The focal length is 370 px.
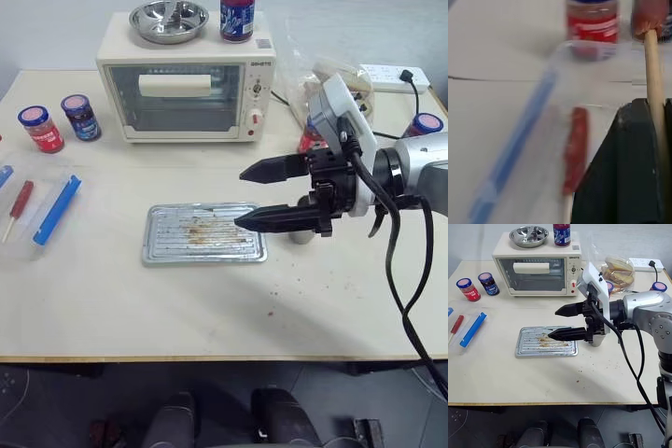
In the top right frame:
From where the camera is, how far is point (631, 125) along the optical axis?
75mm

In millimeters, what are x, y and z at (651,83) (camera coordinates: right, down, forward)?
(26, -8, 102)

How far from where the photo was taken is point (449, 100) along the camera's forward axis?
0.40m

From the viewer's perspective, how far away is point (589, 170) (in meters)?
0.07

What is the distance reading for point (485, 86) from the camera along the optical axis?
1.359 ft

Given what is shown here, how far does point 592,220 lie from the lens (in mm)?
63

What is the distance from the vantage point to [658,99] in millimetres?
97

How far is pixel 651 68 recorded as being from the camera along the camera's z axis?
10.9 centimetres

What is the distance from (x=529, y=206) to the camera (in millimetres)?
285

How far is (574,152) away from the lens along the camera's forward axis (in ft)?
1.01

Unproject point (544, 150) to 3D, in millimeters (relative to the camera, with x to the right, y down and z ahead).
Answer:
(-12, 33, 325)
